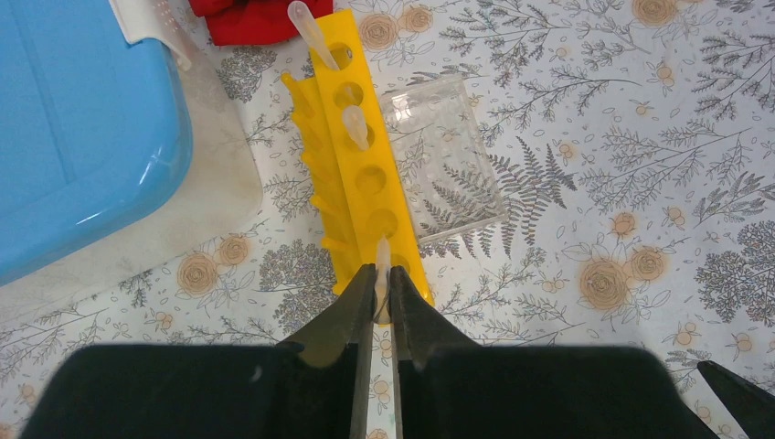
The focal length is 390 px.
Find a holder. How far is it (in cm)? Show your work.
Location: (443, 155)
Edge pixels: (418, 84), (463, 230)
Apparent size = √((463 − 418)² + (230 − 84)²) = 153 px
Physical size ≈ 14.2 cm
Depth = focal length × physical size ÷ apparent size = 390 × 14.2 ÷ 153 = 36.2 cm
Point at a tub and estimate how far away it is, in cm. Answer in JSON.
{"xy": [82, 110], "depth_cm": 19.0}
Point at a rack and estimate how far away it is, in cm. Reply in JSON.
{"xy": [375, 201], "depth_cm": 26.9}
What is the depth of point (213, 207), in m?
0.294
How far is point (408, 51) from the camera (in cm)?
37.9
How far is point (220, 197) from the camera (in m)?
0.291
